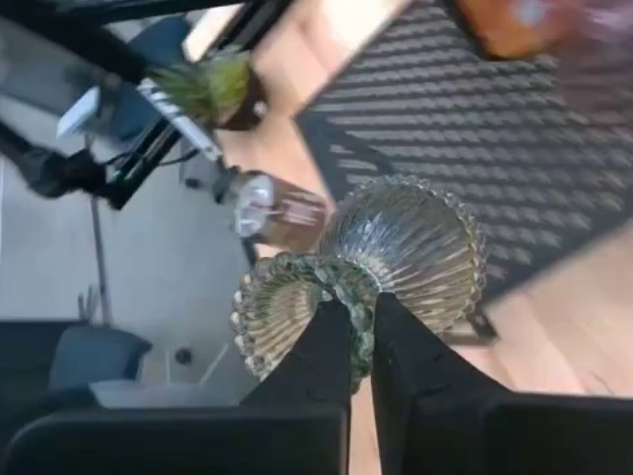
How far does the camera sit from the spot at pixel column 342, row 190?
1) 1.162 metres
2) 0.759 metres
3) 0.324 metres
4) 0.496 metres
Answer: 3
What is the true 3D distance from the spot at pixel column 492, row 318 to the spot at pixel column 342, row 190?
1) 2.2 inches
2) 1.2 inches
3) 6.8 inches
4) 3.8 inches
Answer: 3
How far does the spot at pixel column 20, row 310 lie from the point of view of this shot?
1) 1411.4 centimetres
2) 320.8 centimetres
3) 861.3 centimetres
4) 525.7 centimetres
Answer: 2
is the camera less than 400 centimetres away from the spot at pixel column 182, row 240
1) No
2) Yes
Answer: 2
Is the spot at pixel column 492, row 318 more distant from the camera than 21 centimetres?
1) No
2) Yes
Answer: 2
